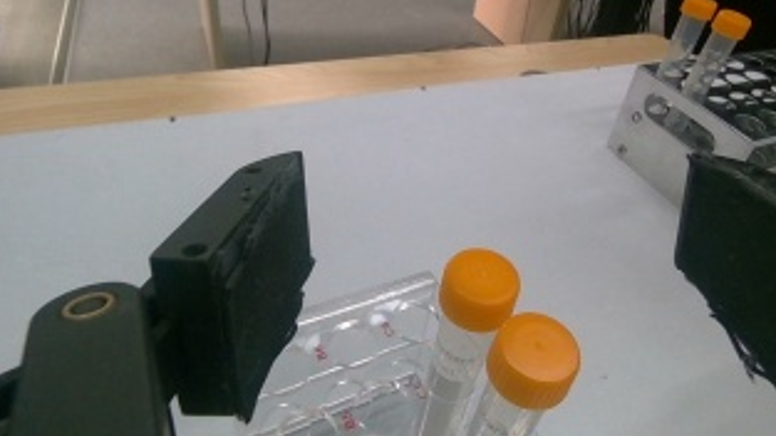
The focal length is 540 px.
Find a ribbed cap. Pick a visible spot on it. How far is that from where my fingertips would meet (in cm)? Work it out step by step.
Where the fingertips would meet: at (486, 187), depth ≈ 11.2 cm
Ribbed cap: at (536, 355), depth ≈ 12.5 cm
Forward = object depth - fingertip depth = 12.5 - 11.2 = 1.3 cm
Right of the fingertips ≈ 1.3 cm
Down from the fingertips ≈ 3.9 cm
Straight-line distance = sqrt(forward^2 + right^2 + down^2) = sqrt(1.3^2 + 1.3^2 + 3.9^2) = 4.3 cm
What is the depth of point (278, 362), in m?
0.171
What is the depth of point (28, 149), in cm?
33.5
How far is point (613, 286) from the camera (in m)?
0.314
